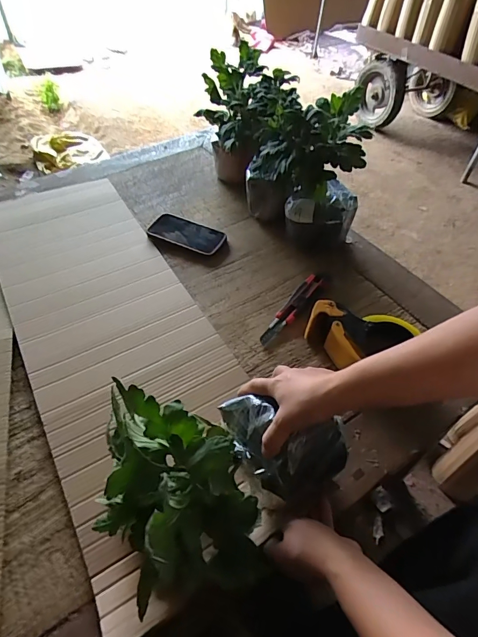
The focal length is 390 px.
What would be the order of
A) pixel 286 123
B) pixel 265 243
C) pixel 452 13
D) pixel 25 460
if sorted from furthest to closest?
1. pixel 452 13
2. pixel 265 243
3. pixel 286 123
4. pixel 25 460

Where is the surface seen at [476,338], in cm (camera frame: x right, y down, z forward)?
(17.5, 1.4, 28.6)

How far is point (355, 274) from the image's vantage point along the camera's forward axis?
0.739m

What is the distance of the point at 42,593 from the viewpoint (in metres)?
0.425

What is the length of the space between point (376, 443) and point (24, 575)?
17.89 inches

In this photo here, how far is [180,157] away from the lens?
1.004m

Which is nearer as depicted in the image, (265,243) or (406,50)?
(265,243)

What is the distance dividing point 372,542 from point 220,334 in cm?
76.0

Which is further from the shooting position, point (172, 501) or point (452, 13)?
point (452, 13)

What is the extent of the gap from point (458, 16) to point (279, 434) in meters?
2.259

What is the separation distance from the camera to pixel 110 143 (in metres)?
2.047

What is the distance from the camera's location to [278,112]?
0.628 meters

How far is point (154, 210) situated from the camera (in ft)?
2.807

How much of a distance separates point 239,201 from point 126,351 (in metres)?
0.449

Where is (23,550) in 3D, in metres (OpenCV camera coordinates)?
(-0.247, 0.266, 0.449)

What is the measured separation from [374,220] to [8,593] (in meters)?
1.939

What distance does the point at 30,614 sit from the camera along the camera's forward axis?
1.352 feet

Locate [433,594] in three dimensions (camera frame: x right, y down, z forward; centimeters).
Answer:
(20.1, 28.6, 40.4)

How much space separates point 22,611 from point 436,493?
3.307ft

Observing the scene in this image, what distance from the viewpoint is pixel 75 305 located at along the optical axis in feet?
2.266

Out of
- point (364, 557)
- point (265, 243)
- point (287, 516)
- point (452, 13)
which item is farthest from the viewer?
point (452, 13)

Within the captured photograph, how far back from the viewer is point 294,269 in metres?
0.742

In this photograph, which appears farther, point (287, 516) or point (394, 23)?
point (394, 23)
